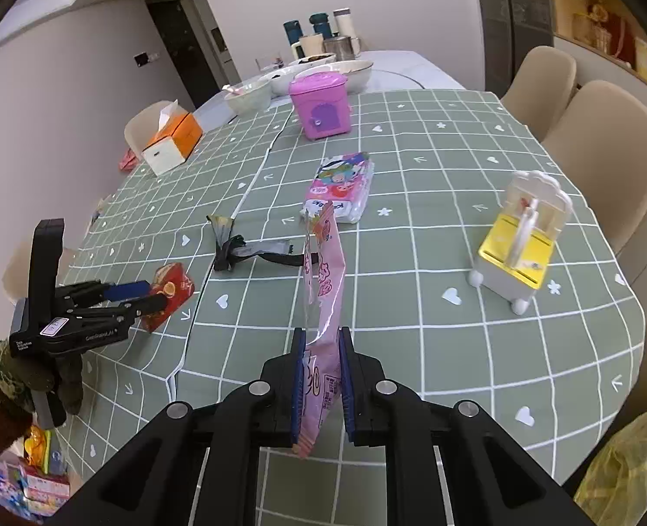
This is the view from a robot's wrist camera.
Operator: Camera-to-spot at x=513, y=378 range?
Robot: About 13.5cm
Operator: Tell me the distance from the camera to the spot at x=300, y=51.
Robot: About 77.3cm
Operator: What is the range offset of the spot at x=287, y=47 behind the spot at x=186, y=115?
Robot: About 91.2cm
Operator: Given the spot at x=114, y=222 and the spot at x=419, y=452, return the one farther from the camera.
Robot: The spot at x=114, y=222
